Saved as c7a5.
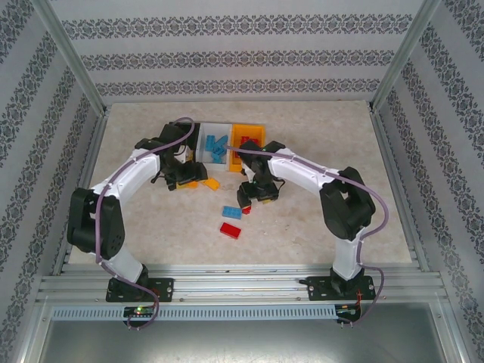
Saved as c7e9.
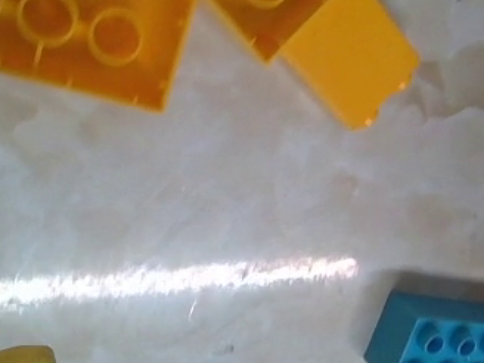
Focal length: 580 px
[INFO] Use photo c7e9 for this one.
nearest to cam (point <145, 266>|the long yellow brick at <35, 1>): The long yellow brick at <35, 1>.
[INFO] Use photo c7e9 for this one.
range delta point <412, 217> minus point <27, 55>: 80 millimeters.
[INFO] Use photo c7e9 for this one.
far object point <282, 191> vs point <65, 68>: Point <282, 191>.
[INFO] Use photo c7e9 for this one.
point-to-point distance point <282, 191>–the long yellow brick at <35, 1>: 97 millimeters.
